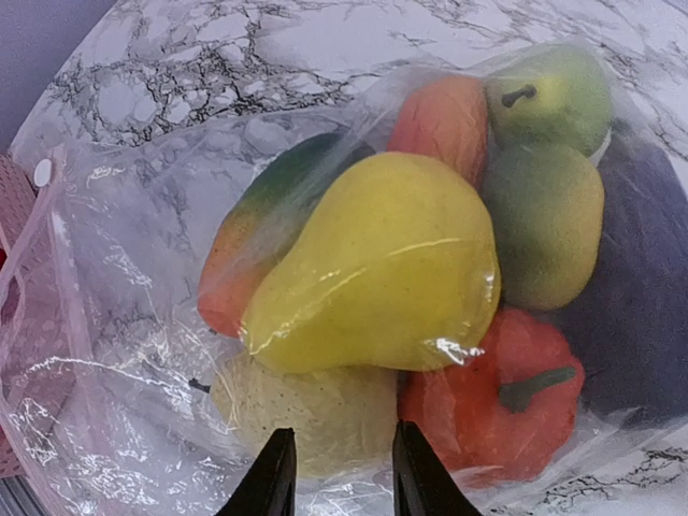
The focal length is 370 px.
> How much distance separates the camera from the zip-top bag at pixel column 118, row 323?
Depth: 22.7 cm.
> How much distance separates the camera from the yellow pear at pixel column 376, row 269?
Depth: 9.3 cm.
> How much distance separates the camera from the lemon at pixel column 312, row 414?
Depth: 12.0 cm.
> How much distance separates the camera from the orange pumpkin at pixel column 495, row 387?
Depth: 12.1 cm.
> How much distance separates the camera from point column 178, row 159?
Depth: 25.2 cm.
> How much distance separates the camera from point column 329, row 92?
Depth: 23.8 cm.
